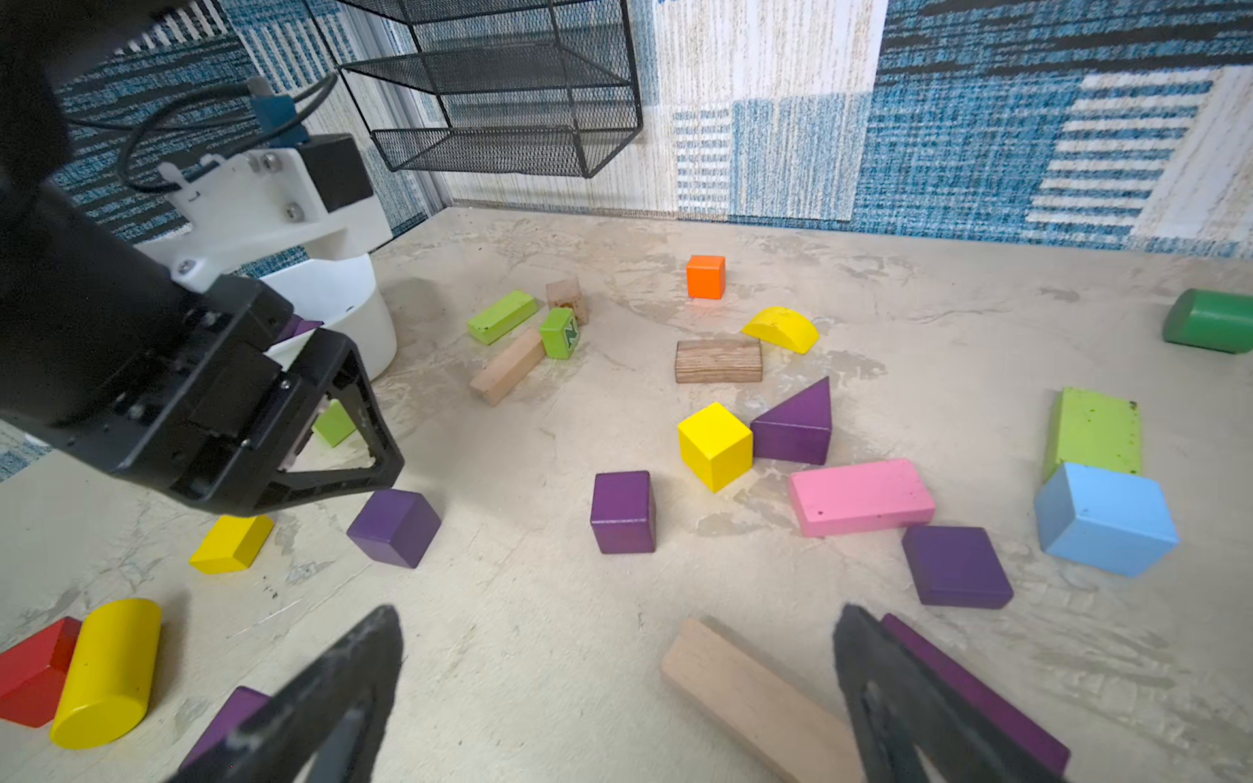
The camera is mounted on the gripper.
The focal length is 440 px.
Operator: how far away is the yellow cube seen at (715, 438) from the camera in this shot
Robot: roughly 24.2 cm
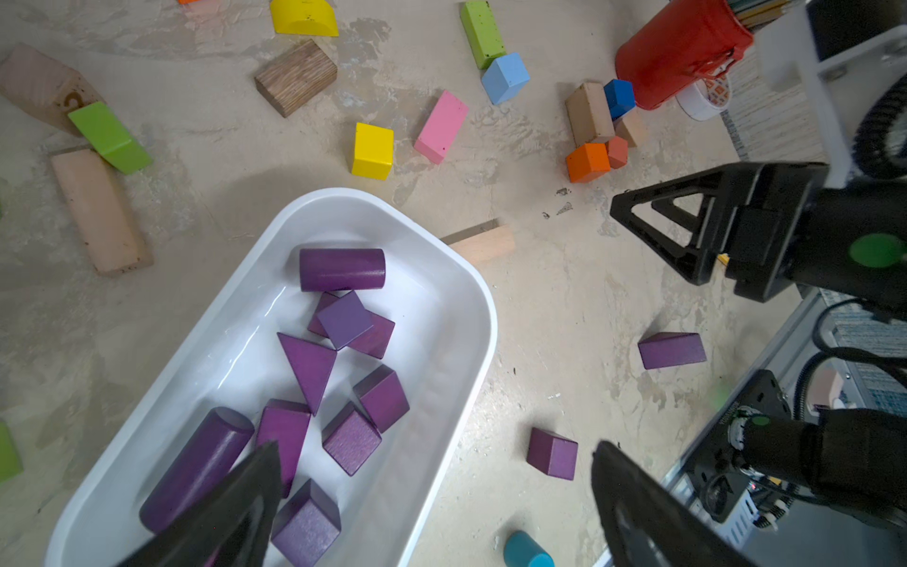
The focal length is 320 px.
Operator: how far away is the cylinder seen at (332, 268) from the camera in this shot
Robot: roughly 22.2 cm
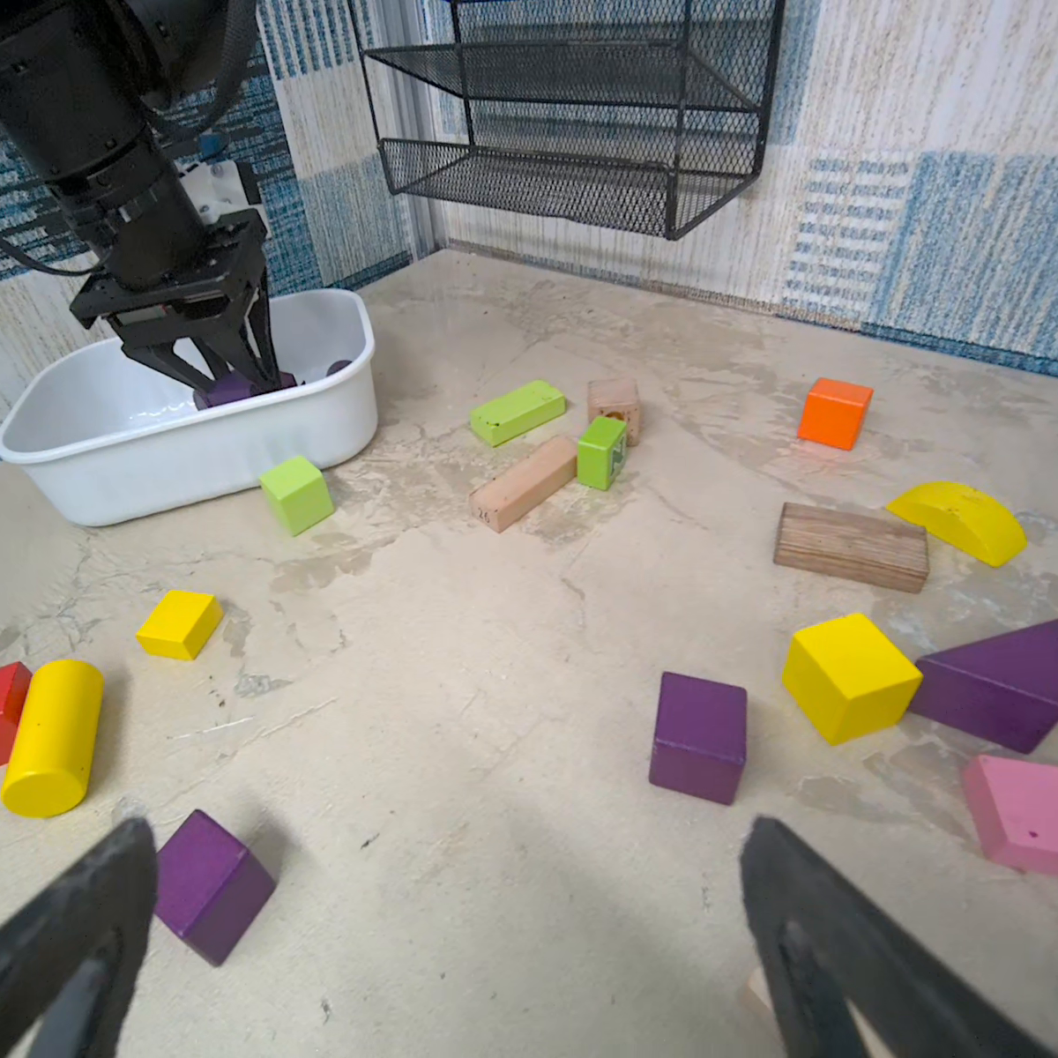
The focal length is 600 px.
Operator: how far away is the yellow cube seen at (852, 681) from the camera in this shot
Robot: roughly 21.4 cm
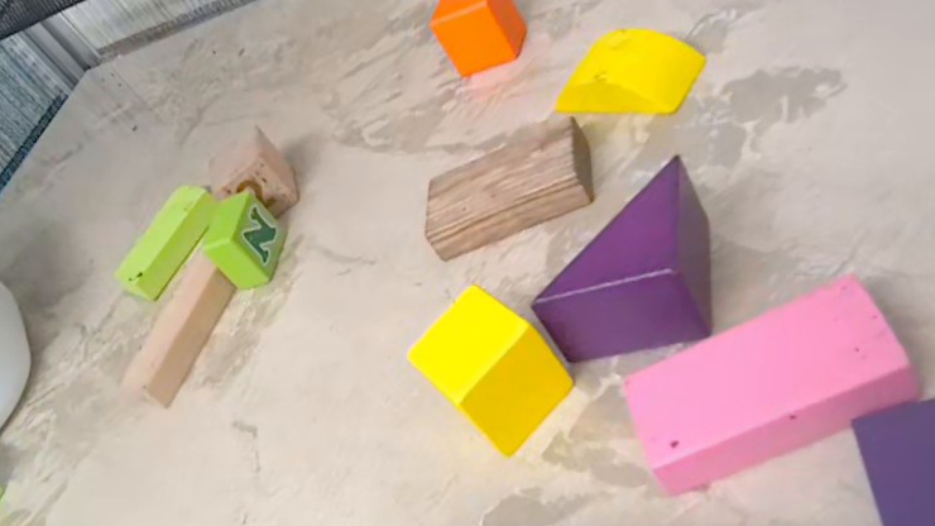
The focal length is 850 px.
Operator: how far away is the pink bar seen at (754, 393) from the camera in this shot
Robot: roughly 20.4 cm
